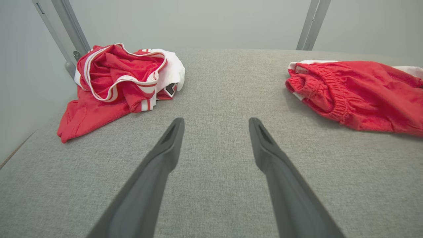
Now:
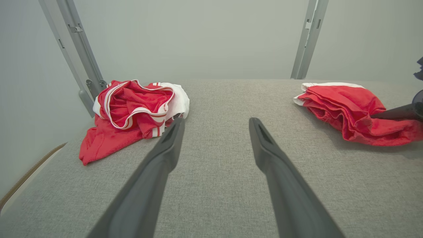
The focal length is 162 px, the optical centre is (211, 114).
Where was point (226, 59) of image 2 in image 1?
[226, 27]
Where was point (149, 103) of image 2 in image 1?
[136, 71]
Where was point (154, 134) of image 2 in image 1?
[143, 107]
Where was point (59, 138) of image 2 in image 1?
[48, 114]
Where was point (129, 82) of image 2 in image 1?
[113, 46]
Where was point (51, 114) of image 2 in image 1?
[35, 89]
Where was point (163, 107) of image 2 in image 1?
[152, 75]
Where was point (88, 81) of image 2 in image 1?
[75, 53]
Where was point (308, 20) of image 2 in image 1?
out of view
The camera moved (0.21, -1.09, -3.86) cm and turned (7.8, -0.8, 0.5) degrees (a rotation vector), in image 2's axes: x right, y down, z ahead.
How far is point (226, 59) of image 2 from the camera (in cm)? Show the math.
Same point in image 1: (226, 27)
Lens distortion: small
Corrected for the turn = (226, 27) rotated by (-7.8, 0.8, -0.5) degrees = (227, 53)
Shift in y = 53 - 59 = -6 px, too small to triangulate
Estimated depth: about 75.7 cm
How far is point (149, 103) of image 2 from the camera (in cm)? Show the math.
Same point in image 1: (136, 71)
Lens distortion: small
Corrected for the turn = (136, 71) rotated by (-7.8, 0.8, -0.5) degrees = (140, 95)
Shift in x = 140 - 149 = -9 px, too small to triangulate
Estimated depth: about 28.0 cm
